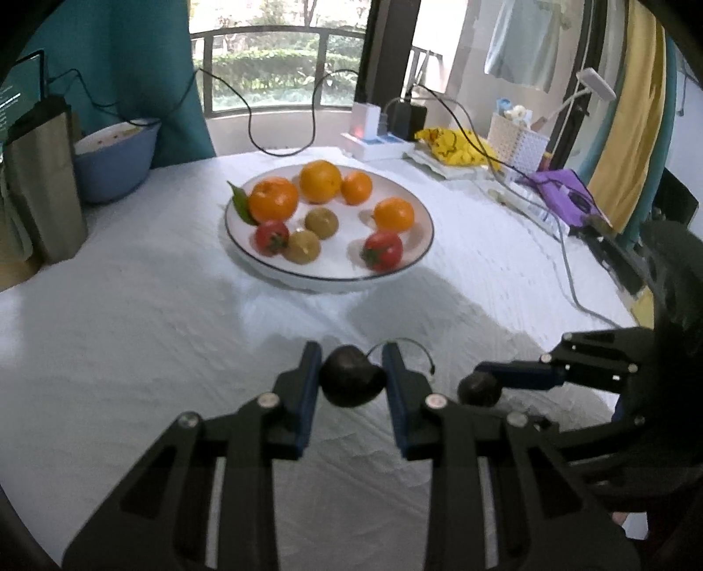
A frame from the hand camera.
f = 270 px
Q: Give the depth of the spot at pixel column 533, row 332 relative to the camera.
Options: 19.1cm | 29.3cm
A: 19.1cm
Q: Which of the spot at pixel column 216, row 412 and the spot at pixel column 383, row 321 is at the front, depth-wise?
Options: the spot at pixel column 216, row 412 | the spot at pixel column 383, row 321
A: the spot at pixel column 216, row 412
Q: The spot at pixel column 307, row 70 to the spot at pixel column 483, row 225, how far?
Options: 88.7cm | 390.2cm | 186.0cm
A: 186.0cm
